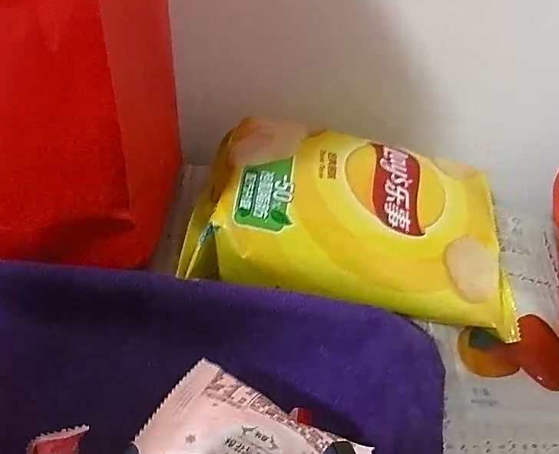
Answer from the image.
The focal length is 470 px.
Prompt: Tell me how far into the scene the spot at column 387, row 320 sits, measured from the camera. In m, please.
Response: The camera is separated from the spot at column 387, row 320 by 0.208m.

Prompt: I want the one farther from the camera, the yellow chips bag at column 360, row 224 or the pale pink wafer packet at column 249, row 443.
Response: Of the yellow chips bag at column 360, row 224 and the pale pink wafer packet at column 249, row 443, the camera is farther from the yellow chips bag.

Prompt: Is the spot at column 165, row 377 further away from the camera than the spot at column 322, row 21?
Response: No

